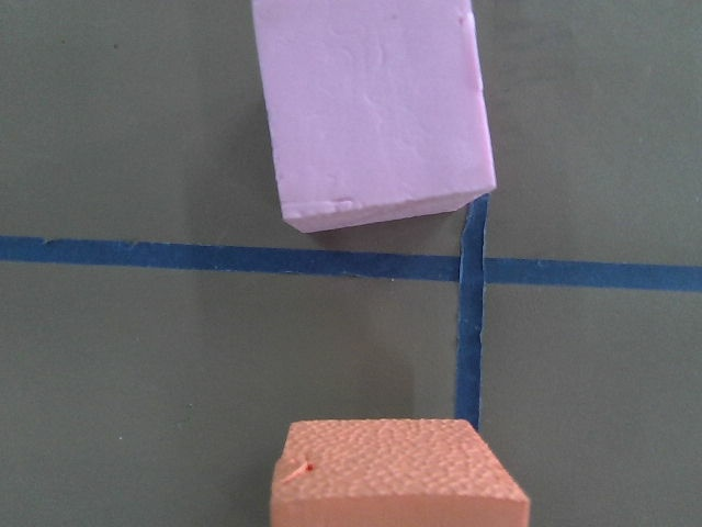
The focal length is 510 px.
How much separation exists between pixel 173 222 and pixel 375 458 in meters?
0.12

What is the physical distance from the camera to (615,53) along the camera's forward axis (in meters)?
0.20

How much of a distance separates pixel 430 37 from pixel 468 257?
0.280ft

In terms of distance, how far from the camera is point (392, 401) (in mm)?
196

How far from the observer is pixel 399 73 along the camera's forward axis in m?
0.14

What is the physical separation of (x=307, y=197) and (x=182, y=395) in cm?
10.4

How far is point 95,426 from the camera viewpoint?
19.5 cm

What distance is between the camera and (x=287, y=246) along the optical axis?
0.643 feet

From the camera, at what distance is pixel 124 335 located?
7.70 inches

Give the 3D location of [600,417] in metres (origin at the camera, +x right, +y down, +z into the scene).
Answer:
(0.096, 0.058, 0.196)

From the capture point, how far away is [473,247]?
19.6 centimetres

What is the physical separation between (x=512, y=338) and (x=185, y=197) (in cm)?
13.7

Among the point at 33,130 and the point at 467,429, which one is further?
the point at 33,130

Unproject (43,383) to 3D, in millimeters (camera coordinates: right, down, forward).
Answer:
(-118, 45, 195)

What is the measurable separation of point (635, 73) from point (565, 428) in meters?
0.14

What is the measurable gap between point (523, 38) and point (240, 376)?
169 millimetres

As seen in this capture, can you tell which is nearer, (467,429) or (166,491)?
(467,429)

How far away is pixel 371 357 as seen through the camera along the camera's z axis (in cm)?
19.6

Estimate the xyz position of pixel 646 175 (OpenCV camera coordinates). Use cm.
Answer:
(11.4, -3.5, 19.6)

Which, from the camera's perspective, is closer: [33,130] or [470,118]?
[470,118]

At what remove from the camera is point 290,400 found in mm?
195
